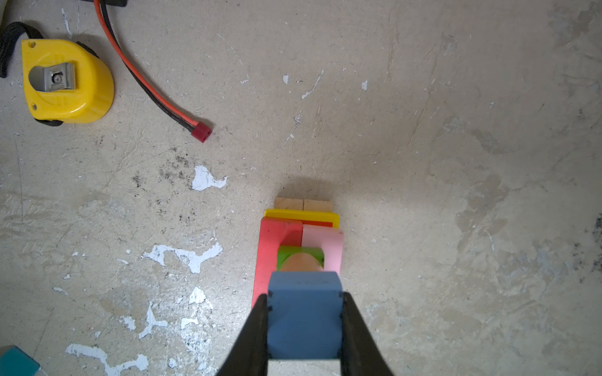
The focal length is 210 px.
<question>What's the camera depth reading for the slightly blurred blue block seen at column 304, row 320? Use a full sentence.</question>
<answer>The distance between the lens and the slightly blurred blue block seen at column 304, row 320 is 3.3 in.</answer>
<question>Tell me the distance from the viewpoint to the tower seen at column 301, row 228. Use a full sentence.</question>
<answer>The tower seen at column 301, row 228 appears at a camera distance of 5.8 in.</answer>
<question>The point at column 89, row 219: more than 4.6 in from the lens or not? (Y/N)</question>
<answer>Y.</answer>
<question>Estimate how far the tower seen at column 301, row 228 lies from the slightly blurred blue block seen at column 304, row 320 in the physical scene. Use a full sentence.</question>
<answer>The 3D distance between the slightly blurred blue block seen at column 304, row 320 and the tower seen at column 301, row 228 comes to 2.6 in.</answer>
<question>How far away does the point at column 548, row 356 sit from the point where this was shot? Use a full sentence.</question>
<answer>The point at column 548, row 356 sits 7.8 in from the camera.</answer>
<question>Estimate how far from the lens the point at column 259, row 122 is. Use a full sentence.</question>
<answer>The distance between the lens and the point at column 259, row 122 is 7.5 in.</answer>
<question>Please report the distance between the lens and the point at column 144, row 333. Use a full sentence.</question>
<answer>In camera coordinates, the point at column 144, row 333 has a depth of 7.4 in.</answer>
